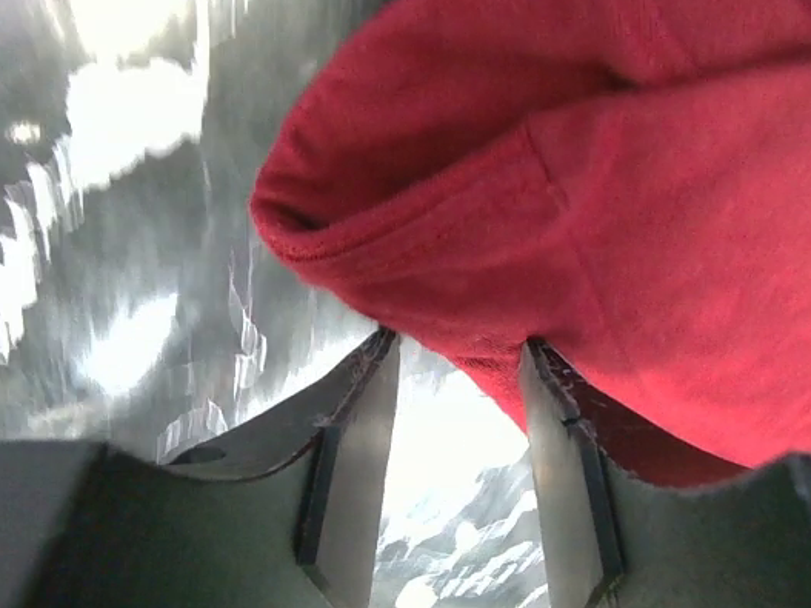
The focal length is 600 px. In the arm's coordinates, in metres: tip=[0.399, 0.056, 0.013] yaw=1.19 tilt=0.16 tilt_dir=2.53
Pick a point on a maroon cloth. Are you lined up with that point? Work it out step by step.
Maroon cloth: at (644, 136)
Going straight down, the gripper lands at: (459, 348)
Error right in the picture ≈ 0.036 m
Error up in the picture ≈ 0.058 m
Picture right, in the arm's axes = (cos(yaw), sin(yaw)) = (cos(1.19), sin(1.19)) = (0.372, 0.928)
Picture up, in the arm's axes = (-sin(yaw), cos(yaw)) = (-0.928, 0.372)
Move = error right × picture right + error up × picture up = 0.036 × (0.372, 0.928) + 0.058 × (-0.928, 0.372) = (-0.040, 0.055) m
New position = tip + move = (0.399, 0.056) + (-0.040, 0.055) = (0.359, 0.111) m
Length of the move = √((-0.040)² + 0.055²) = 0.068 m
Lined up (within 0.02 m)? 0.068 ≥ 0.02, so no
